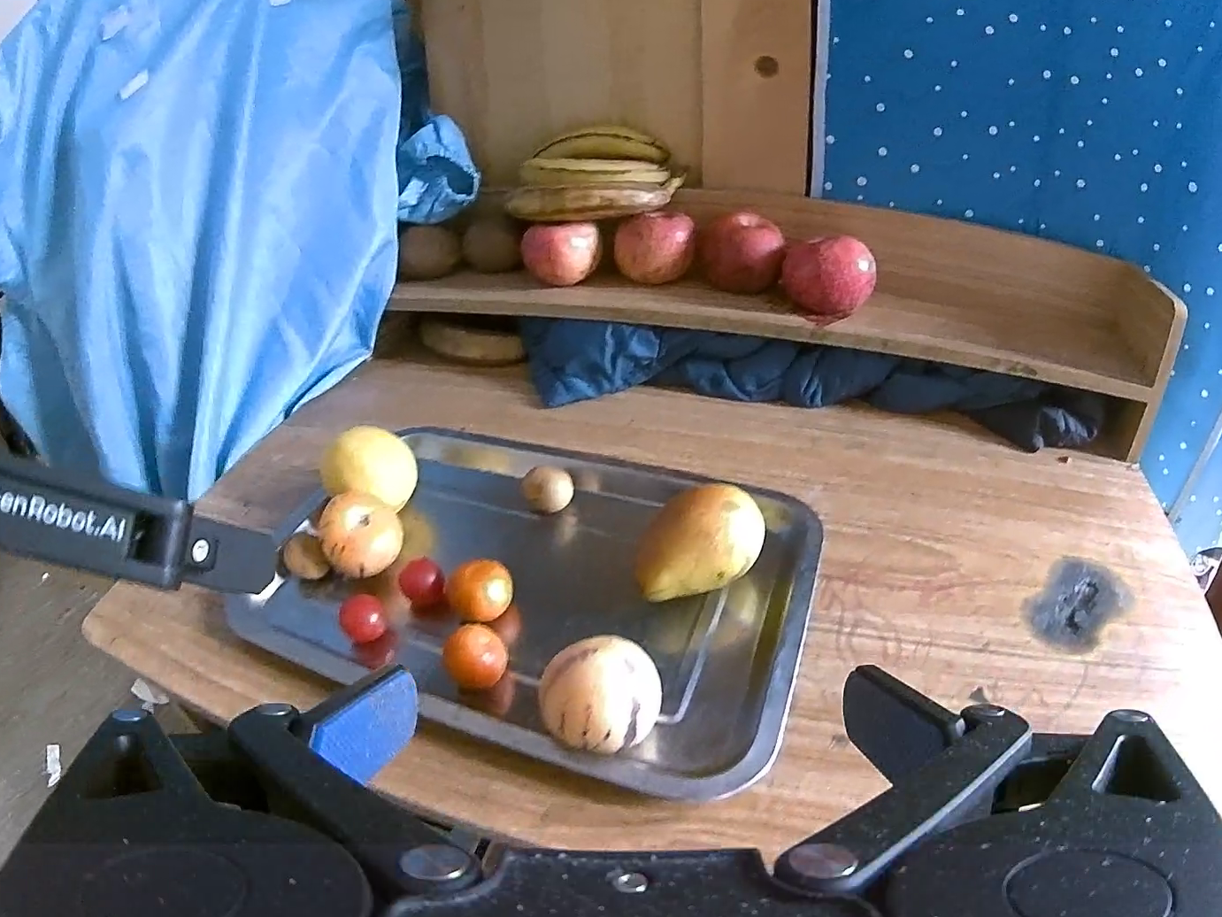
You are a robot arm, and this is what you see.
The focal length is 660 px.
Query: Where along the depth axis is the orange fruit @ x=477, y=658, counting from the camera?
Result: 28.5 cm
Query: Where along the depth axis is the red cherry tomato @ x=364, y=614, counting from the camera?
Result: 30.9 cm
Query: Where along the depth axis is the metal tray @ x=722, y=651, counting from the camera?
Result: 31.2 cm
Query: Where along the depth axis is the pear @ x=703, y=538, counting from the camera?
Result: 31.6 cm
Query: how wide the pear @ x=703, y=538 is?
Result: 6.5 cm
